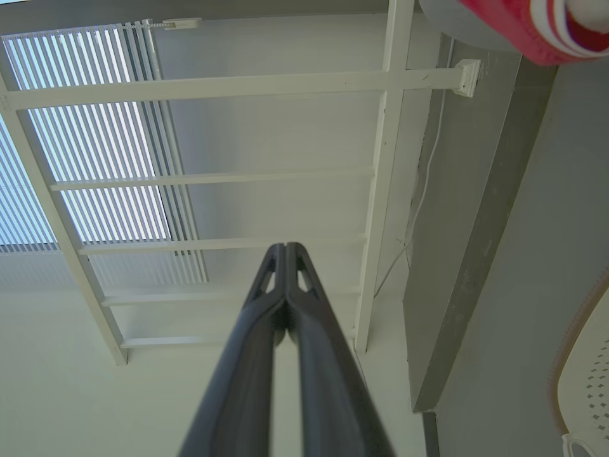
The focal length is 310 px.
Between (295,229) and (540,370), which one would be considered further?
(295,229)

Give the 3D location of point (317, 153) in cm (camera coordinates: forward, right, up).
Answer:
(99.9, 4.1, 23.8)

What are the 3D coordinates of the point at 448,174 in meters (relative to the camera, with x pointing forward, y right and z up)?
(0.799, 0.356, 0.133)

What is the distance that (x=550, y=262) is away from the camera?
60.0 cm

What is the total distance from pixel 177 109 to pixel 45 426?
120.0 cm

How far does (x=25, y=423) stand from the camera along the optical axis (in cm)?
98.5

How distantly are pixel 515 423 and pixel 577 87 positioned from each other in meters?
0.68

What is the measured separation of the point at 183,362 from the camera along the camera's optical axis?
1.11 metres

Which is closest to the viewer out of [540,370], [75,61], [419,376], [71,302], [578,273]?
[578,273]

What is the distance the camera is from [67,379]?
1.05m

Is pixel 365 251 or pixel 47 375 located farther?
pixel 47 375

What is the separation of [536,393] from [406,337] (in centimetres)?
49.2

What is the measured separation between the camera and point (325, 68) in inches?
34.57

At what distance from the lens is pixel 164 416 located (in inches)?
40.62

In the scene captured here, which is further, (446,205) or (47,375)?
(47,375)

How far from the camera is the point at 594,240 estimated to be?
20.23 inches

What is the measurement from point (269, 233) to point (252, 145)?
1.080 feet

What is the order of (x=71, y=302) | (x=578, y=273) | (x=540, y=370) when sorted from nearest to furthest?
(x=578, y=273)
(x=540, y=370)
(x=71, y=302)

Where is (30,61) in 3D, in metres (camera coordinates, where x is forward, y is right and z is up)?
(0.751, -0.748, 0.460)

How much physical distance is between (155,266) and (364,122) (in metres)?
0.87

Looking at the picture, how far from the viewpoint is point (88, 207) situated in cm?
96.4

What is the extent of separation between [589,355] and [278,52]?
895 mm

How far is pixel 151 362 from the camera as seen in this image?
1.10 meters
